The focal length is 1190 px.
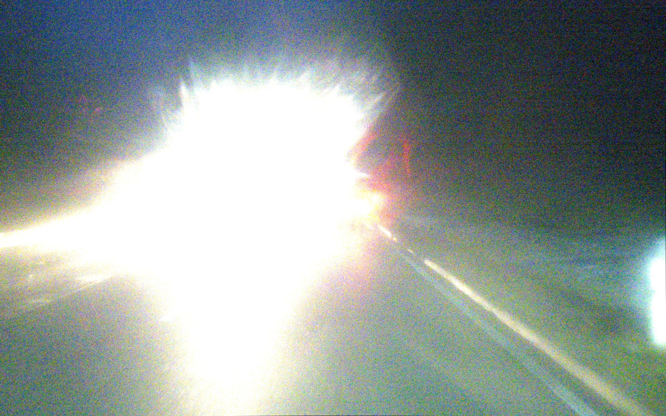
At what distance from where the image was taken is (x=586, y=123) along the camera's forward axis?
33.6 meters

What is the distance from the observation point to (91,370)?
9041 mm

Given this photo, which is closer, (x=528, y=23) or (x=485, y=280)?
(x=485, y=280)

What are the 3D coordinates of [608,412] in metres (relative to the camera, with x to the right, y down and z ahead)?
(1.77, 1.33, 7.60)

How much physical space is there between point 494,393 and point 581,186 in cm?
2374

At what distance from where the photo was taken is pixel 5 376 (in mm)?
8799

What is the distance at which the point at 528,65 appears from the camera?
116ft

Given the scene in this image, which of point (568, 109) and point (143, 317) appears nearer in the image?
point (143, 317)

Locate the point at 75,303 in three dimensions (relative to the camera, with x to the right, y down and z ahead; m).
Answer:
(-3.02, 1.17, 14.08)

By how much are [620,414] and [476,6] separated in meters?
46.8

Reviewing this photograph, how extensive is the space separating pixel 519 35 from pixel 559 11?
1.44 metres

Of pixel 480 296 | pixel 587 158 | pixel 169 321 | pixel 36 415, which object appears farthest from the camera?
pixel 587 158

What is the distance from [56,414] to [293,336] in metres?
3.83

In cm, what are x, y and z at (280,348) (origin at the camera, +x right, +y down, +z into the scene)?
(-43, 122, 1008)

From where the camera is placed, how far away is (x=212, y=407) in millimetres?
7649

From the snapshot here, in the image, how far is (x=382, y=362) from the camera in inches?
368

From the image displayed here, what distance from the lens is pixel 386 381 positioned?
855cm

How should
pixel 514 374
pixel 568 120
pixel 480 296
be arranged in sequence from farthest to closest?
pixel 568 120, pixel 480 296, pixel 514 374

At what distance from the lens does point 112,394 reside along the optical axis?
7.77m

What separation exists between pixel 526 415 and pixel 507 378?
3.45 ft

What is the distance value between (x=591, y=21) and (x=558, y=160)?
442 centimetres

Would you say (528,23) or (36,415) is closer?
(36,415)

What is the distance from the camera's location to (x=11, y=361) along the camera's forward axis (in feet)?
30.1
